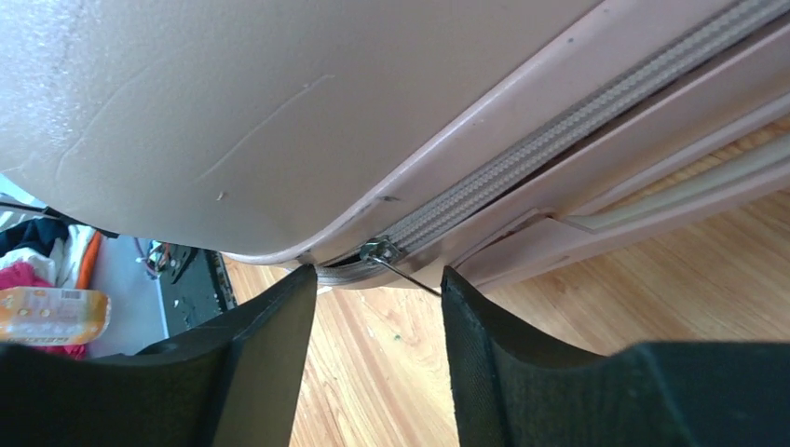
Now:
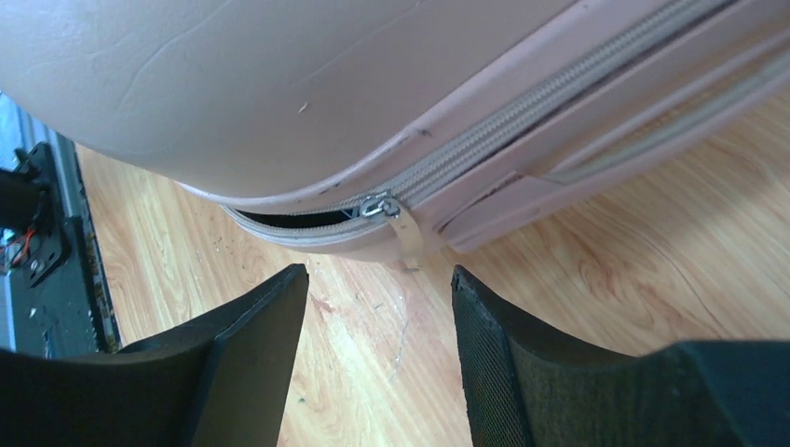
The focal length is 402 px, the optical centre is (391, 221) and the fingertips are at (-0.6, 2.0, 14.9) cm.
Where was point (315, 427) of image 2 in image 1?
[412, 361]
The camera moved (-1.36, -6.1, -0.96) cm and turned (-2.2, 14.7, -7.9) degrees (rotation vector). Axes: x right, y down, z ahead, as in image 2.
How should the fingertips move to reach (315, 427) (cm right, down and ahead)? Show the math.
Match in image 1: (412, 361)
Lens distortion: small
Without the rotation = (412, 361) rotated by (2.2, -14.7, 7.9) degrees = (289, 342)
Disparity in y = 342 − 427 = -85 px
Pixels from centre = 342 − 221 = 121 px
Depth = (focal length × move down − pixels from centre × move ahead) / disparity = (402 × (-6.1) − 121 × (-0.96)) / (-85) = (-2452.2 − (-116.16)) / (-85) = -2336.04 / (-85) = 27.5 cm
Right of the camera ≈ -5.2 cm
Down from the camera ≈ 14.3 cm
From the fingertips = (right, down, depth) − fingertips = (-5.2, 14.3, 27.5) − (-0.6, 2.0, 14.9) = (-4.6, 12.3, 12.6) cm
Between the fingers? no
